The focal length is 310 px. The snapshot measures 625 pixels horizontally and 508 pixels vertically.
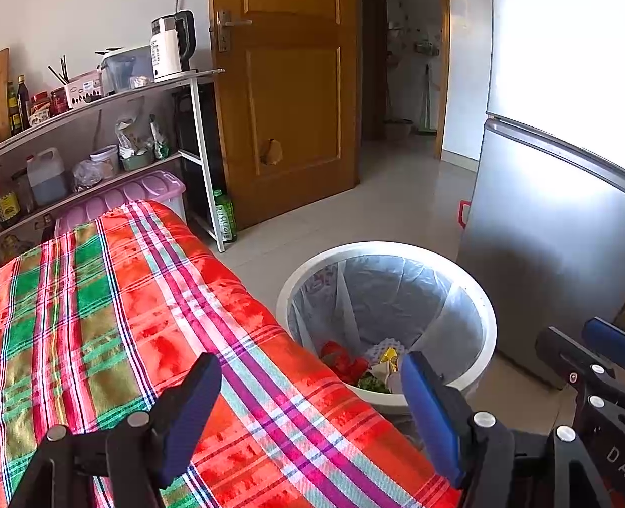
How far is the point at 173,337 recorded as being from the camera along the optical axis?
226mm

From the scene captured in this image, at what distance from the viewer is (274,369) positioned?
20.3cm

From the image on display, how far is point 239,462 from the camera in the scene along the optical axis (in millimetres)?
145

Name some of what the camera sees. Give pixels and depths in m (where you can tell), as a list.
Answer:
- plaid tablecloth (113, 331): 0.227 m
- electric kettle (171, 45): 0.739 m
- clear plastic bag (378, 295)

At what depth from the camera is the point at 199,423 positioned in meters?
0.081

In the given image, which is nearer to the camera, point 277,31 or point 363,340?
point 363,340

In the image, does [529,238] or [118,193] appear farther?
[118,193]

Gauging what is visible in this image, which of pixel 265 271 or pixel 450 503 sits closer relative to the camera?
pixel 450 503

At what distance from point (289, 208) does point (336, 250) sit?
1145 millimetres

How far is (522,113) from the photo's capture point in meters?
0.502

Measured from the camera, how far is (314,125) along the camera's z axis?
1.405 m

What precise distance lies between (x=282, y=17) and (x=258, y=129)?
52.2 cm

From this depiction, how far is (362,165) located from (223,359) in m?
2.101

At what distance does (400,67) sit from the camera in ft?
9.239

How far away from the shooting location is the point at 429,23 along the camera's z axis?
2.682 metres

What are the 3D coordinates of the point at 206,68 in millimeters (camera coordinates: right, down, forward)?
(-439, -790, 1076)

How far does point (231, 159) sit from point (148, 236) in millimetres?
937

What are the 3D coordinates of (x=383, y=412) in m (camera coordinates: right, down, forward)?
(0.059, 0.130, 0.226)
